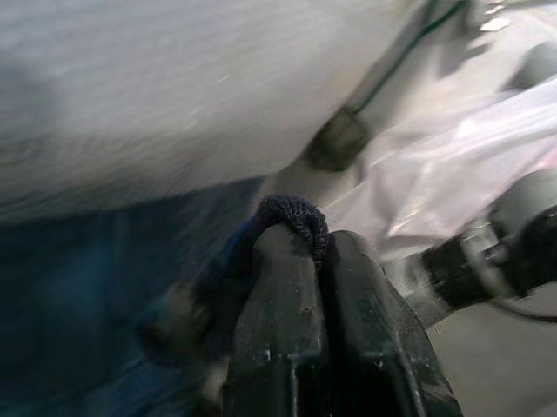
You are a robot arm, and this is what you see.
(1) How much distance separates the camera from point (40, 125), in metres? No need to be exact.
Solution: Approximately 0.17 meters.
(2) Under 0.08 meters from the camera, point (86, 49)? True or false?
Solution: false
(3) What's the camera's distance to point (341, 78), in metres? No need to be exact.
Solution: It's roughly 0.36 meters from the lens.
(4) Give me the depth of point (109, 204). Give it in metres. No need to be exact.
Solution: The camera is 0.26 meters from point (109, 204).
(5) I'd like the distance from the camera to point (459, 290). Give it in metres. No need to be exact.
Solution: It's about 0.27 meters away.
